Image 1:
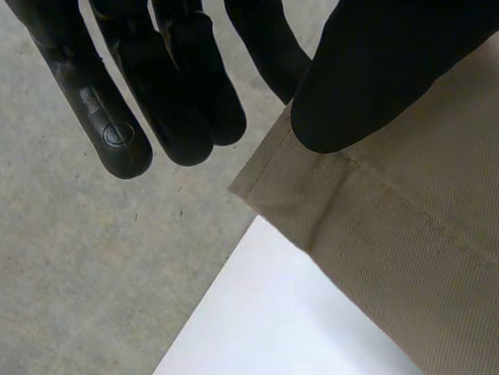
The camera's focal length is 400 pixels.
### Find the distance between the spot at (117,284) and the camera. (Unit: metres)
0.582

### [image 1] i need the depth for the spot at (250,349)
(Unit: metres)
0.405

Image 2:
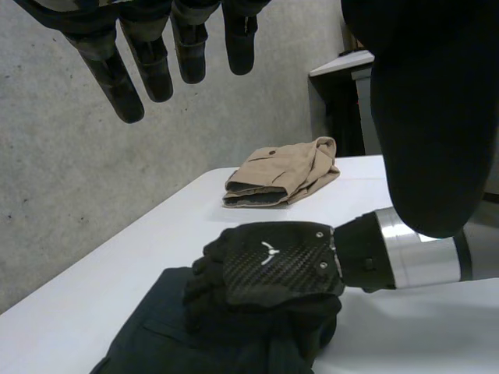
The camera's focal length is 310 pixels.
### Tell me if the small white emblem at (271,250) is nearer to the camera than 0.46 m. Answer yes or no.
Yes

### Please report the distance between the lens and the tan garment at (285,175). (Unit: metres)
0.612

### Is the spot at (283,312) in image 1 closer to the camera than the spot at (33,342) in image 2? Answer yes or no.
Yes

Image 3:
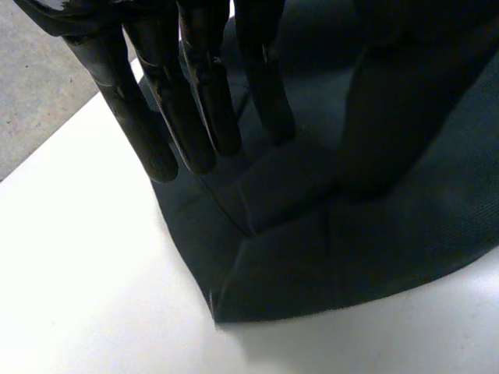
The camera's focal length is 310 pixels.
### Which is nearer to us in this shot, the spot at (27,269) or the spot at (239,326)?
spot at (239,326)

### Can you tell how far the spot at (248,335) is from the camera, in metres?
0.120

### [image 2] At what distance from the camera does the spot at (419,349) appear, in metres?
0.280

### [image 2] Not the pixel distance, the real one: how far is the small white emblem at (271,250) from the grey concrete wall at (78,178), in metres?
0.595

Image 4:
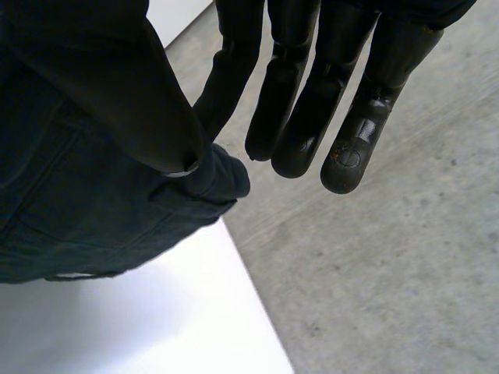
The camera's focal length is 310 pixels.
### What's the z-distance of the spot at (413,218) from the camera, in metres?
0.518

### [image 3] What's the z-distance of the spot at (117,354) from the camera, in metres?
0.140

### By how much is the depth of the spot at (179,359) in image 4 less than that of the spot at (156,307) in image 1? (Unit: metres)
0.237

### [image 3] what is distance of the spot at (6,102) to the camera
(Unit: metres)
0.440

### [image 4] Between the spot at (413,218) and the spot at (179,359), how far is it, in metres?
0.423

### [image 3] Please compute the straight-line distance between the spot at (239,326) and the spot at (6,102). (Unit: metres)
0.504

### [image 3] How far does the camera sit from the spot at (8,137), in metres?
0.450

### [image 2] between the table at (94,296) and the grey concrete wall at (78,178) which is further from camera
grey concrete wall

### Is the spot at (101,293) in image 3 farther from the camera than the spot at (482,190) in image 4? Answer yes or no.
No

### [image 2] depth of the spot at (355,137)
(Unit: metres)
1.950

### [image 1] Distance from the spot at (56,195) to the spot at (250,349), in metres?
0.340

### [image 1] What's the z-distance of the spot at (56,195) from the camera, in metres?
0.545

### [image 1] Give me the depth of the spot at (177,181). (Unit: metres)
0.587

